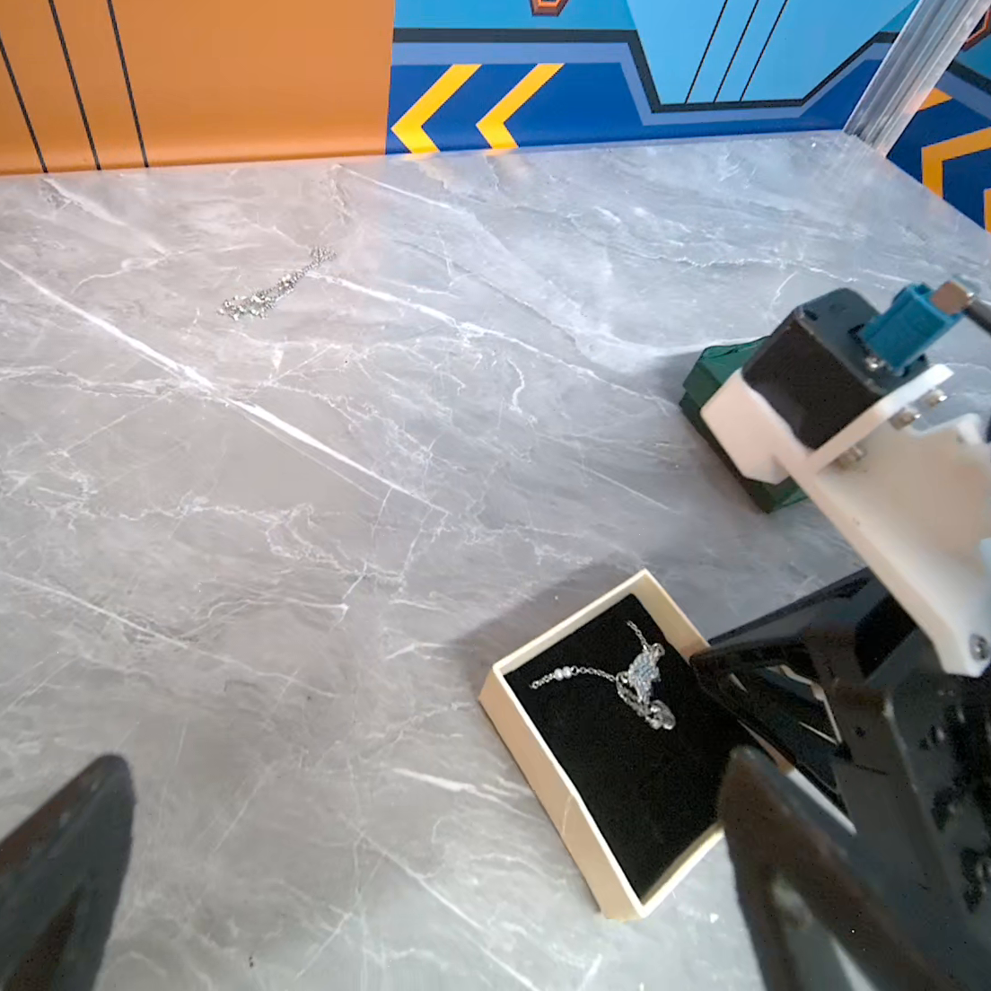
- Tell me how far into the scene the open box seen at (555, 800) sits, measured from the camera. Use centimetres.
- About 22 cm.
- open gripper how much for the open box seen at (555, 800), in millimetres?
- About 81 mm.
